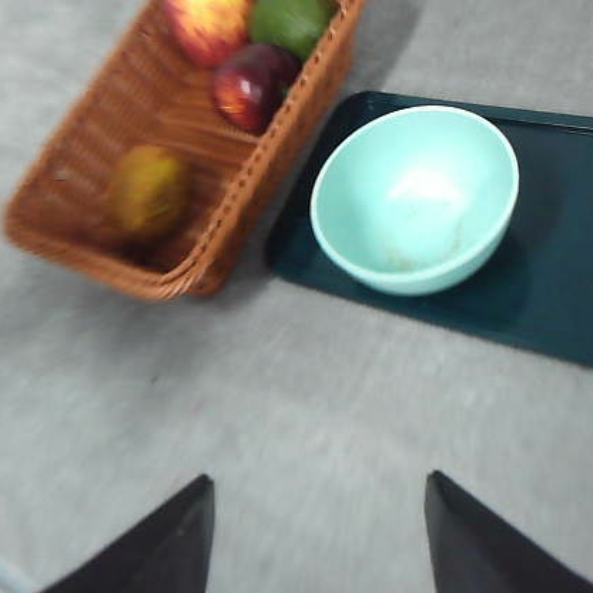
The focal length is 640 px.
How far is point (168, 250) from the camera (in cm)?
48.0
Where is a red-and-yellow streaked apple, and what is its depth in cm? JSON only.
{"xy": [208, 22], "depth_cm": 48.8}
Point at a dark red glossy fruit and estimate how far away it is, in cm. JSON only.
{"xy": [251, 84], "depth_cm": 44.7}
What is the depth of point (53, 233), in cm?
49.2
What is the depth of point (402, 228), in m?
0.423
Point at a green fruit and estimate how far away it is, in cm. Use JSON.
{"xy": [294, 22], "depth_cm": 46.3}
